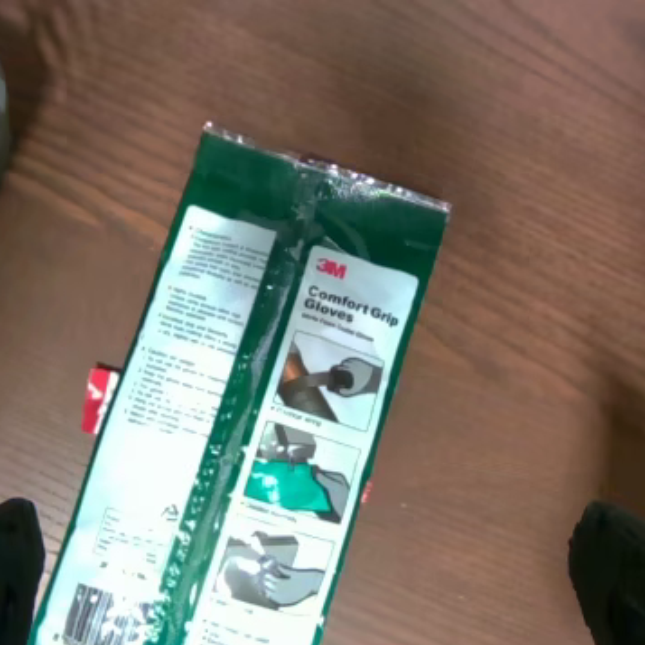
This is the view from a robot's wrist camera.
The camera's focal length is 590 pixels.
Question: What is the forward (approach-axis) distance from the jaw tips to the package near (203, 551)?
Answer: 13.7 cm

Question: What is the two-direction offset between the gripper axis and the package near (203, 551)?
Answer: left by 4.8 cm; down by 15.2 cm

